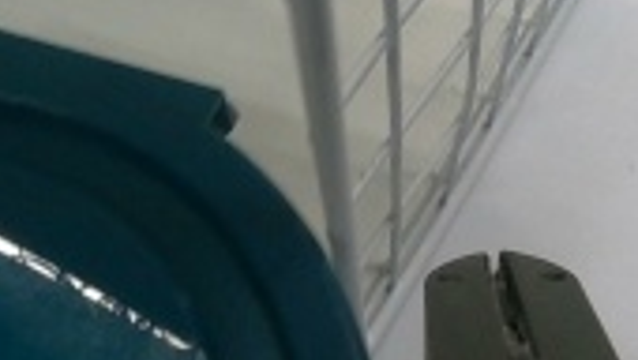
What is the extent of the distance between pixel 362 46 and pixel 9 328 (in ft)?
0.420

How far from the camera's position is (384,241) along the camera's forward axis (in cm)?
18.6

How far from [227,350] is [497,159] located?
10.9 cm

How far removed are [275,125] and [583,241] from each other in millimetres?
81

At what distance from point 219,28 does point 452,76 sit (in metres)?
0.064

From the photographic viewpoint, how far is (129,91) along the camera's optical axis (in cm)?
13.5

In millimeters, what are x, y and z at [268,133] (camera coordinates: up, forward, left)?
(11, 209, 12)

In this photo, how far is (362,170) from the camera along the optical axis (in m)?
0.201

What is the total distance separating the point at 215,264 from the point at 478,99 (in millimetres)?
108

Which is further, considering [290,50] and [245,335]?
[290,50]

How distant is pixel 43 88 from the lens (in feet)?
0.448

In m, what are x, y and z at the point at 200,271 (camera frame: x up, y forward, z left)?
(-0.014, 0.120, 0.017)

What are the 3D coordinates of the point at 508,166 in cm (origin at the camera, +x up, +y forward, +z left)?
(0.3, 20.1, -4.7)

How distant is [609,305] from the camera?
18.0cm

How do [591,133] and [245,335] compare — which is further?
[591,133]

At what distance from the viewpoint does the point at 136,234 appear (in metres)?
0.124

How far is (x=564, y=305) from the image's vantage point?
3.73 inches

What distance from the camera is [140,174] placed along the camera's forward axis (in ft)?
0.422

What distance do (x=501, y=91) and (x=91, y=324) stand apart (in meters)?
0.124

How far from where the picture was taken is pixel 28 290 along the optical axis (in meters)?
0.123

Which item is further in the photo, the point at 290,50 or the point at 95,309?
the point at 290,50
